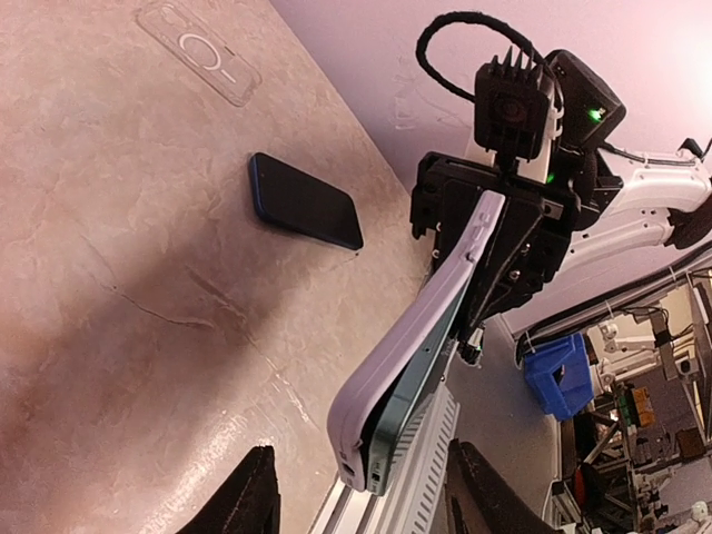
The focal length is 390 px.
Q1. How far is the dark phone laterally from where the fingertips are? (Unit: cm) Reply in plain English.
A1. From here, 5.9 centimetres left.

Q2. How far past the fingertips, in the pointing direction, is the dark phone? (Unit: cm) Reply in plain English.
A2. Looks like 28.2 centimetres.

